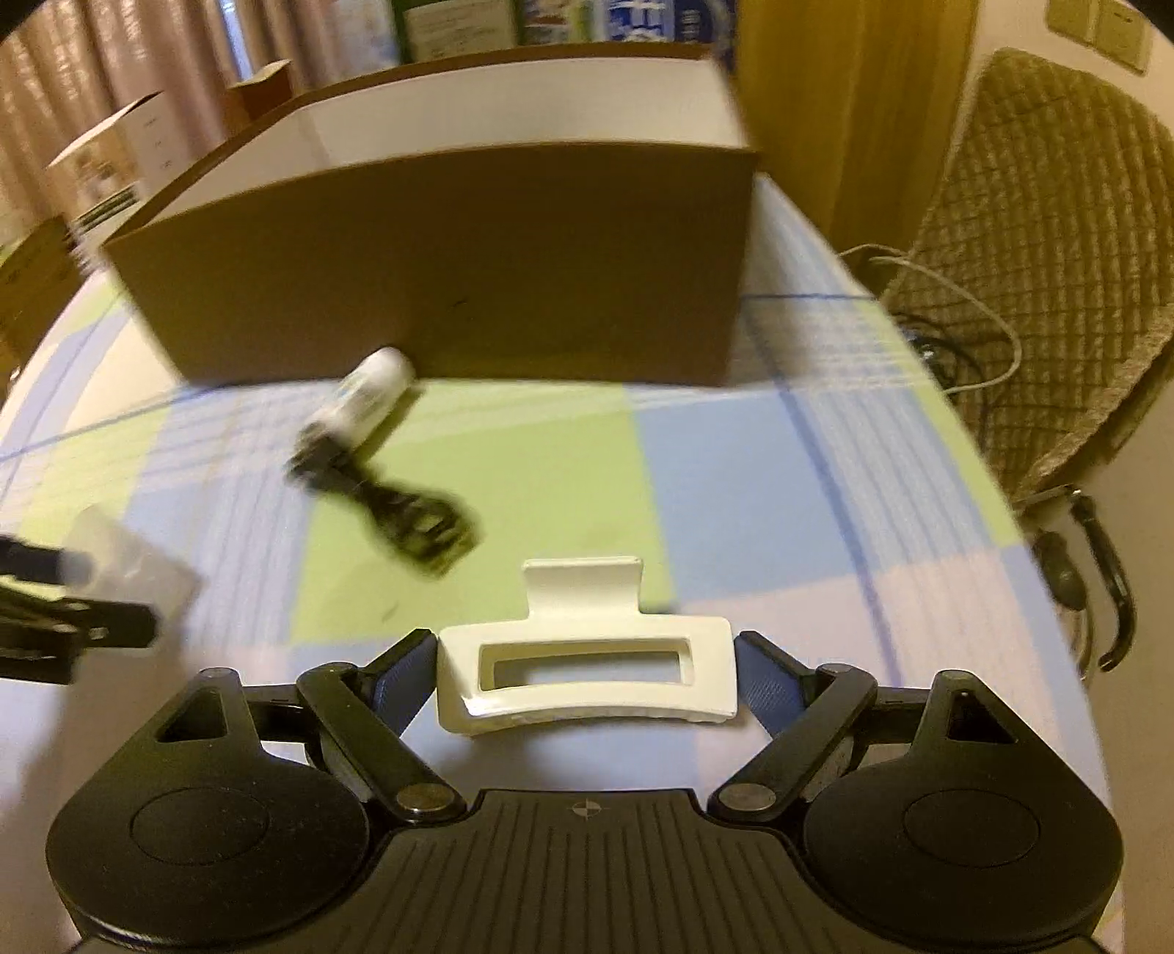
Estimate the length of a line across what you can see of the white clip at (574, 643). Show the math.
Actual size ≈ 7.4 cm
Edges: (440, 650), (731, 635)
Size in pixels = √((731 − 440)² + (650 − 635)²) = 291 px
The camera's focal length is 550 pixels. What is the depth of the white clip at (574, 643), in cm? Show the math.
Depth = focal length × actual size / size in pixels = 550 × 7.4 / 291 = 14.0 cm
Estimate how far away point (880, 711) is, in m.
0.081
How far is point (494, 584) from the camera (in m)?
0.200
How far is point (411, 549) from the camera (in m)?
0.199
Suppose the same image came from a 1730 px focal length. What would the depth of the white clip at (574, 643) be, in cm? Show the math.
Depth = focal length × actual size / size in pixels = 1730 × 7.4 / 291 = 44.0 cm
